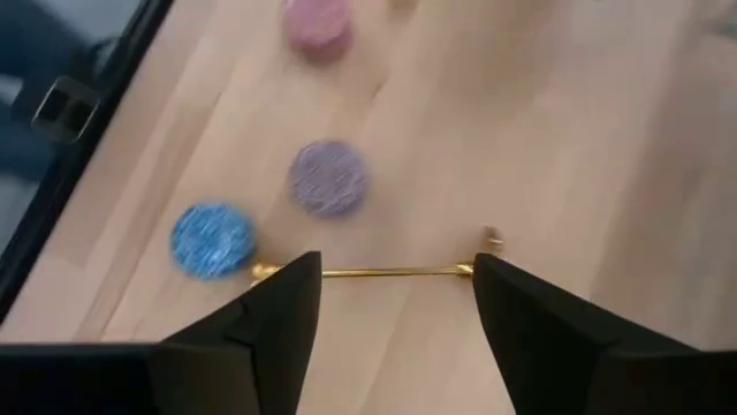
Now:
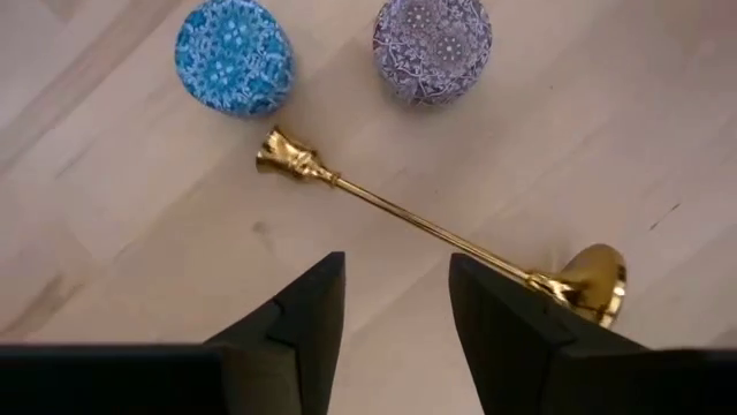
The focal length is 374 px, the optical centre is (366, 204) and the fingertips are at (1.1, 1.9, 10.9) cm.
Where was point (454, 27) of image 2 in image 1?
[336, 165]
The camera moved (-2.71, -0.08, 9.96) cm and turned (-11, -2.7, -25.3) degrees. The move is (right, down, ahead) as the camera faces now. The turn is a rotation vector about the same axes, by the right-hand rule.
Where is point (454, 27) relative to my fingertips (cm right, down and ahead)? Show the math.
Match in image 1: (336, 165)
Lens distortion: small
Without the rotation = (336, 165) rotated by (11, 2.7, 25.3) degrees = (389, 87)
Parallax in x = 389 - 454 = -65 px
Pixels from centre = 389 - 366 = 23 px
Depth = (focal length * move right - pixels from centre * move ahead) / parallax = (374 * (-2.71) - 23 * 9.96) / (-65) = (-1013.54 - 229.08) / (-65) = -1242.62 / (-65) = 19.1 cm
Right of the camera = (x - centre x) * depth / focal length = (454 - 366) * 19.1 / 374 = 4.5 cm
Down from the camera = (y - centre y) * depth / focal length = (27 - 204) * 19.1 / 374 = -9.0 cm
From the fingertips = (right, down, depth) - fingertips = (4.5, -9.0, 19.1) - (1.1, 1.9, 10.9) = (3.4, -10.9, 8.2) cm
Would the fingertips close on that exact spot? no
